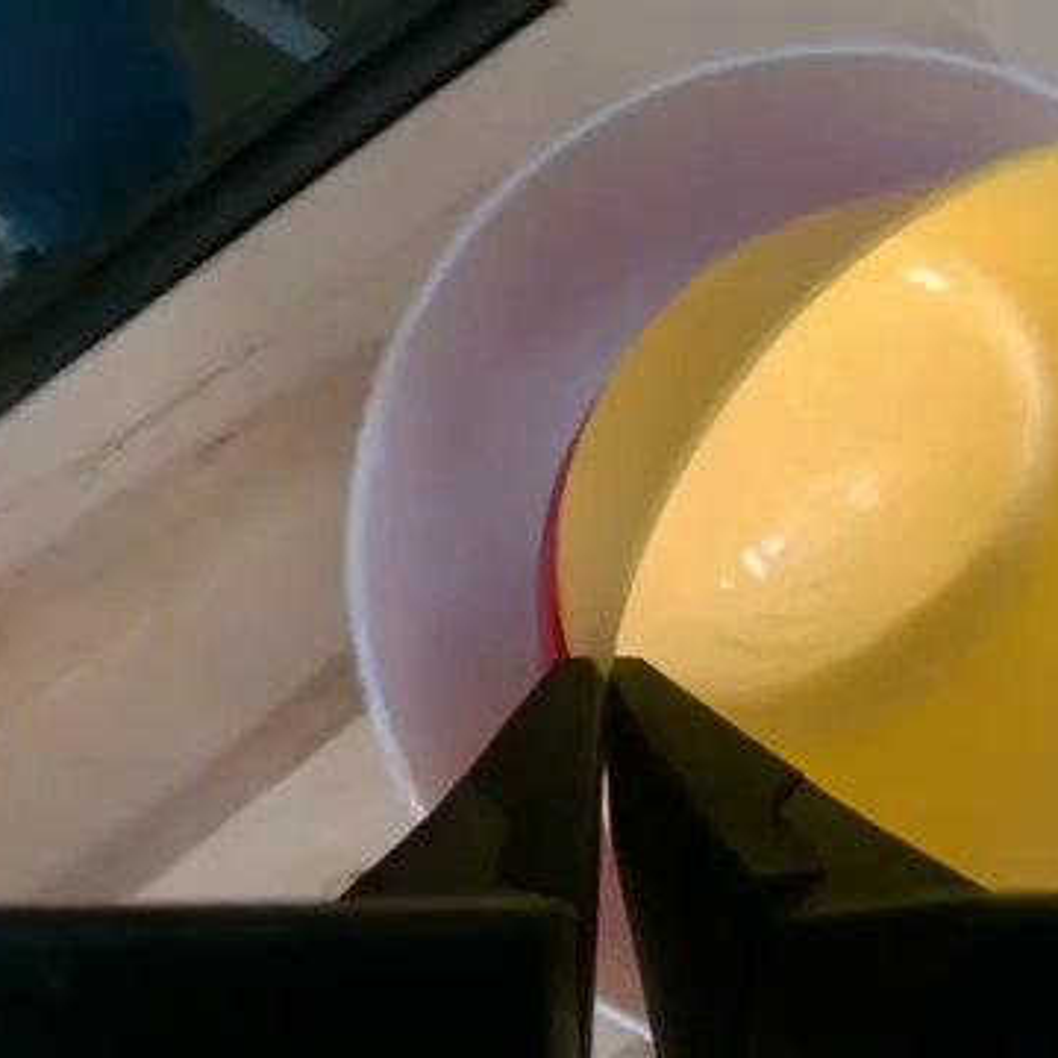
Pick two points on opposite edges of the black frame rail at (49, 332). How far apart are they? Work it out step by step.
Actual size ≈ 2.2 cm
Endpoints: (11, 280), (72, 363)
Size in pixels = √((72 − 11)² + (363 − 280)²) = 103 px
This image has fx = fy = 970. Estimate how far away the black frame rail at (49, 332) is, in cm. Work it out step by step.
Distance = focal length × actual size / size in pixels = 970 × 2.2 / 103 = 20.7 cm
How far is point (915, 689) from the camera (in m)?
0.16
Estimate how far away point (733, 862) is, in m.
0.06
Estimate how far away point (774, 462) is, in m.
0.14
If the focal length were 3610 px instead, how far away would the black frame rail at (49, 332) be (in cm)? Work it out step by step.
Distance = focal length × actual size / size in pixels = 3610 × 2.2 / 103 = 77.1 cm
